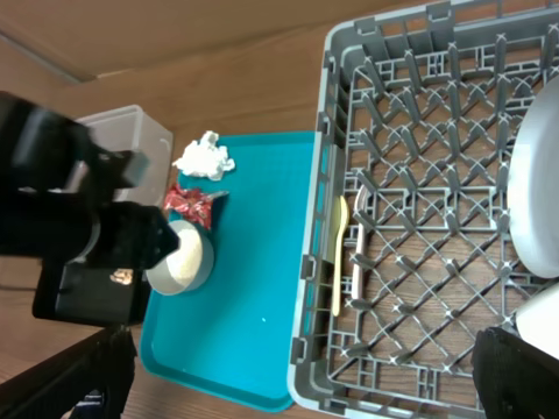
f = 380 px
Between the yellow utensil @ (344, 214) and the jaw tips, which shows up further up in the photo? the yellow utensil @ (344, 214)
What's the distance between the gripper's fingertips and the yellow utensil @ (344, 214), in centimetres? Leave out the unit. 41.6
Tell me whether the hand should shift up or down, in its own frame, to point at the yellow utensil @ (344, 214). down
